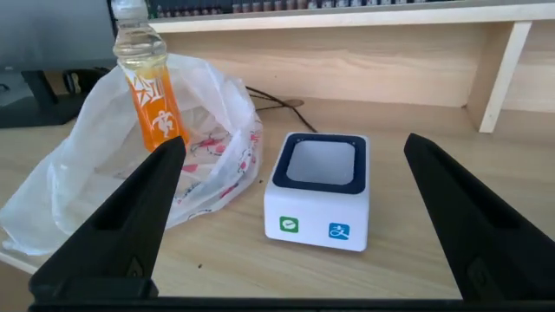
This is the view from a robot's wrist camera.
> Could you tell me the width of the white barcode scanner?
Around 0.096 m.
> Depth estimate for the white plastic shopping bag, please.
Around 0.391 m.
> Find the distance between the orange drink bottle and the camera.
Around 0.392 m.
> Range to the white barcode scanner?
Around 0.270 m.
